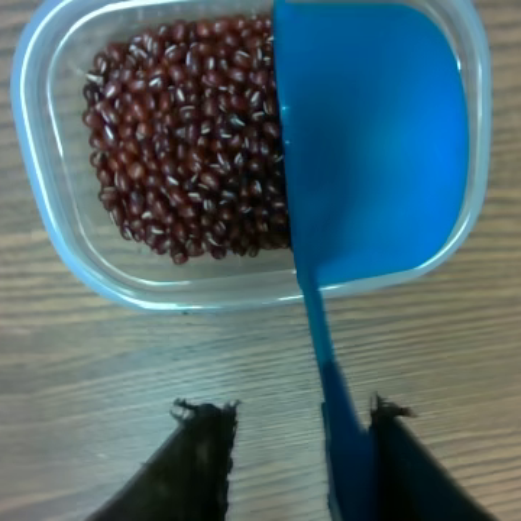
<question>Relative to my gripper, is the bowl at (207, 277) on the left or the right?</question>
<answer>Left</answer>
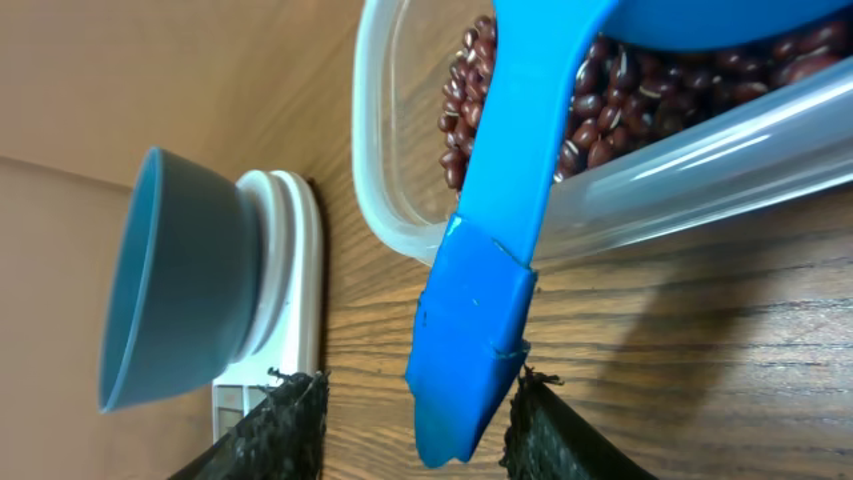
<question>Relative to my gripper, is the bowl at (184, 284) on the left or the right?</question>
<answer>Left</answer>
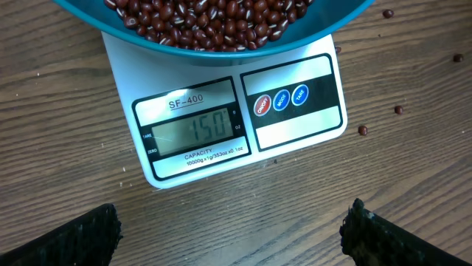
<question>Relative to my gripper, is the scale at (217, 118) on the left or the right?</question>
<answer>Left</answer>
